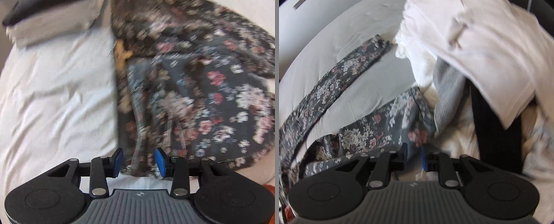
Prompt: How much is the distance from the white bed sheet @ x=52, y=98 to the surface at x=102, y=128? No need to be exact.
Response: 10 cm.

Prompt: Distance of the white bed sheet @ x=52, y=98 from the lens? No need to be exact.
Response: 19 cm.

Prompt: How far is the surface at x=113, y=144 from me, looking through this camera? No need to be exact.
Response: 18 cm.

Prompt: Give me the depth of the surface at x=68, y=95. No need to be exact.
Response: 19 cm.

